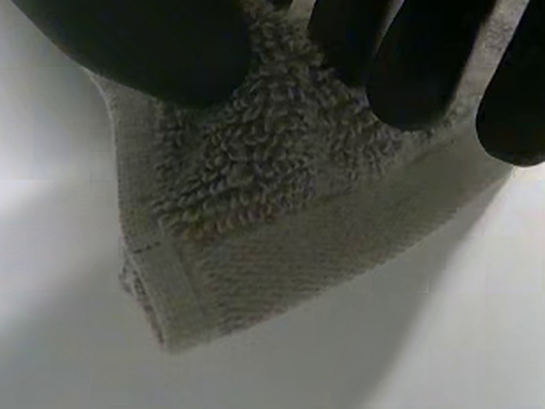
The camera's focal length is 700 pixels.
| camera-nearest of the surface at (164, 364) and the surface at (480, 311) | The surface at (164, 364). |
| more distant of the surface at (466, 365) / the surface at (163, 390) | The surface at (466, 365). |
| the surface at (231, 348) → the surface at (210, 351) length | 0.005 m. |
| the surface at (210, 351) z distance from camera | 0.165 m. |
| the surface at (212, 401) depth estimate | 0.159 m. |
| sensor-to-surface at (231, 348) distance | 0.167 m. |
